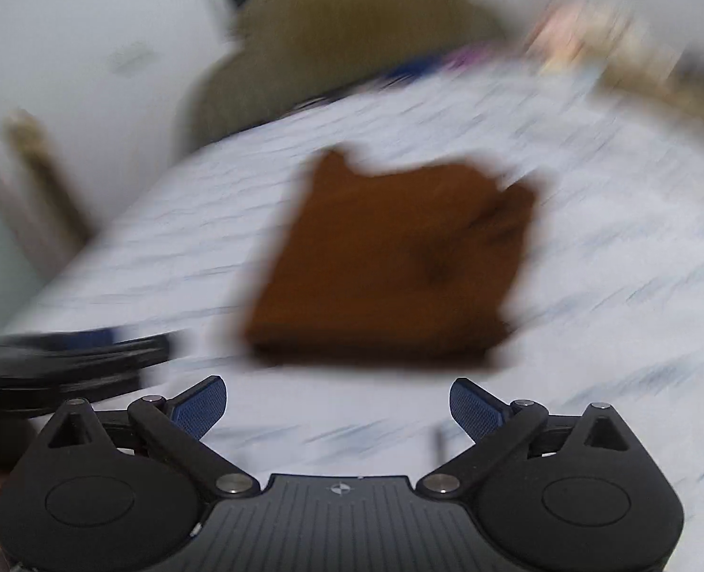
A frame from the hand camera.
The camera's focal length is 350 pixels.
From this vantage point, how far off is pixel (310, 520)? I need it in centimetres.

4.6cm

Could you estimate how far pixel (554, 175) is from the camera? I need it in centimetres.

29.9cm

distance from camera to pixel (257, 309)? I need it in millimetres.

244mm

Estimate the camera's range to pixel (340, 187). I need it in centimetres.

35.5cm

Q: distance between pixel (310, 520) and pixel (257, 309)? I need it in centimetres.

20.8cm

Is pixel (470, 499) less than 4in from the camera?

yes

